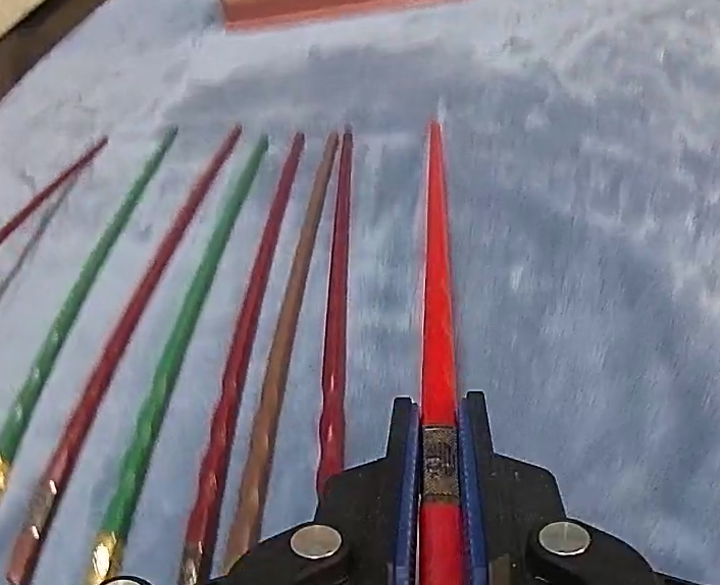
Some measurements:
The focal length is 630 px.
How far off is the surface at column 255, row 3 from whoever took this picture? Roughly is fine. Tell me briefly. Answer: 40 cm or so.
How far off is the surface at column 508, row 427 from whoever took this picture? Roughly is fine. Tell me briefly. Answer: 18 cm or so.
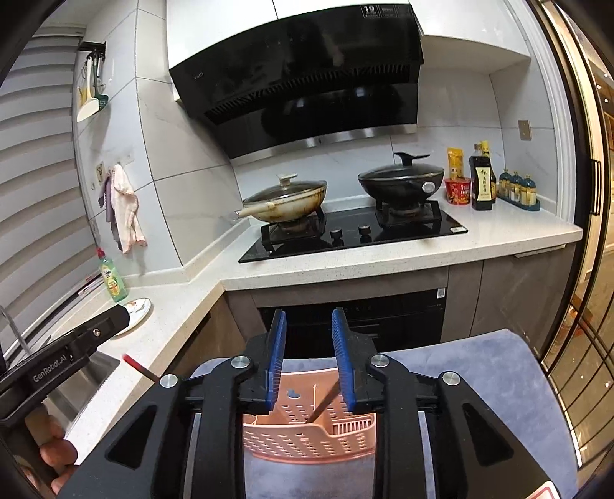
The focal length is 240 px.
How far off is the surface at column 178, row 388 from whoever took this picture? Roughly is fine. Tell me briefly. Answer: 6 cm or so.
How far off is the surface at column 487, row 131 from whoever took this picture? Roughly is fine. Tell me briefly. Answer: 82 cm or so.
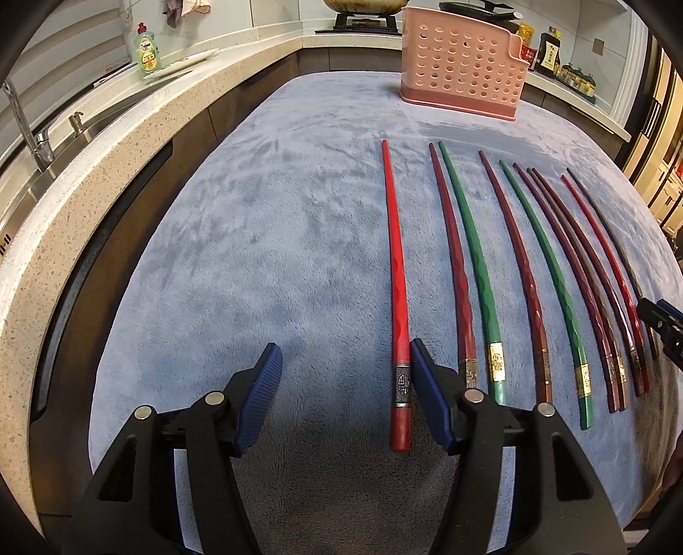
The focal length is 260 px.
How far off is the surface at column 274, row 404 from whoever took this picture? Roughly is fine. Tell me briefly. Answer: 11 cm or so.
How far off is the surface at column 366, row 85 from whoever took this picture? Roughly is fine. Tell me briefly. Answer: 34 cm or so.
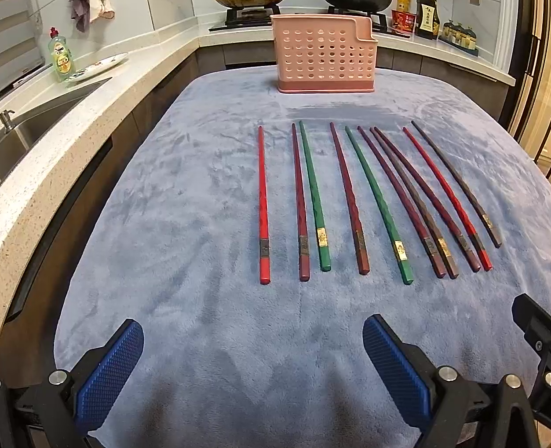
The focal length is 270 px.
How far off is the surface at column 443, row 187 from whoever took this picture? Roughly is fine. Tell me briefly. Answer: 27 cm or so.
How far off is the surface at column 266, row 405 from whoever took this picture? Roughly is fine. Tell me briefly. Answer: 14 cm or so.
